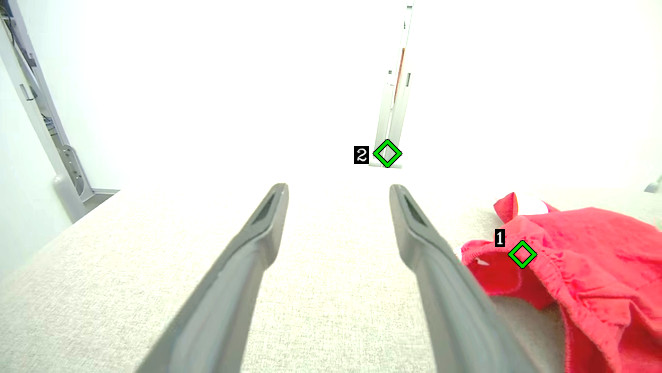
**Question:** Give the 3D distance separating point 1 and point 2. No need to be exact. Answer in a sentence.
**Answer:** distance from point 1 to point 2 is roughly 25 inches

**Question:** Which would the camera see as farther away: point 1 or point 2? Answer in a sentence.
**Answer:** Of the pair point 1 and point 2, the one farther out is point 2.

